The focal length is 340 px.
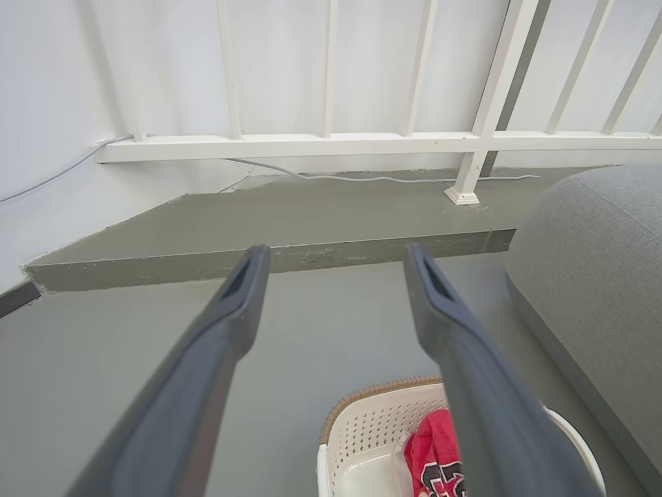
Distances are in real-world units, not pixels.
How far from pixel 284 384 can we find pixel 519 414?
21.92 inches

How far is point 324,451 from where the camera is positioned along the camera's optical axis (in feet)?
1.174

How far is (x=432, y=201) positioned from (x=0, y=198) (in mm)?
917

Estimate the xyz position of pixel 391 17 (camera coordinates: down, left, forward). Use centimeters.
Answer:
(-56.4, -14.7, 80.1)

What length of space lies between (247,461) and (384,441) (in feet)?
0.638

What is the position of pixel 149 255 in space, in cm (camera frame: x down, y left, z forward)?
(1.4, 36.9, 67.6)

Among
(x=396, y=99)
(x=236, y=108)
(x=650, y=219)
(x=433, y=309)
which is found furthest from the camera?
(x=396, y=99)

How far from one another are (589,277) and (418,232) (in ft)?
1.197

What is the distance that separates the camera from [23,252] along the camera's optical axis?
0.609m

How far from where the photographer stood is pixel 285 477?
467 mm

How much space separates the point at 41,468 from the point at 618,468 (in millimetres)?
816

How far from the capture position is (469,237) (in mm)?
817

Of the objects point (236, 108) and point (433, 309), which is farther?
point (236, 108)

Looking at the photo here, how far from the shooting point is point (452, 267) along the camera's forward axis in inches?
32.01

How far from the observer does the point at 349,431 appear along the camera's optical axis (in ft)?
1.436

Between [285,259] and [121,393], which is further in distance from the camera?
[285,259]

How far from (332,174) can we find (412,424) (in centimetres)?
70.4

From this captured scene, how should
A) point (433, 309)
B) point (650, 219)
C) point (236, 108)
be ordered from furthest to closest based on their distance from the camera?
point (236, 108) > point (650, 219) > point (433, 309)

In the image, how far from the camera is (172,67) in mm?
693

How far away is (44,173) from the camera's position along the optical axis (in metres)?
0.579

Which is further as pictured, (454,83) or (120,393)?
(454,83)

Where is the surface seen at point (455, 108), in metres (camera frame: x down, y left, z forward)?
(-0.415, -0.368, 0.993)

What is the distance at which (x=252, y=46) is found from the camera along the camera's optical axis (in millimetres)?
781
